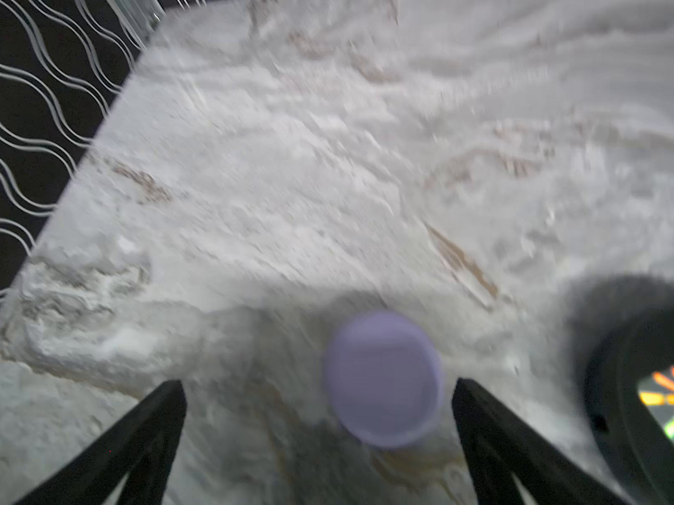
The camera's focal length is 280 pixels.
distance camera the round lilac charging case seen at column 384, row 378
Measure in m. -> 0.123 m
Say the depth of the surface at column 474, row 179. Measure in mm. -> 175 mm
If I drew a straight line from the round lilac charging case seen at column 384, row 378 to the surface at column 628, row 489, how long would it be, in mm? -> 90 mm
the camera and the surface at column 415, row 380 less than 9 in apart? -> Yes
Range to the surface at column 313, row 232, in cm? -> 17.5 cm
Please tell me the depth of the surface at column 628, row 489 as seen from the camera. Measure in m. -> 0.111 m
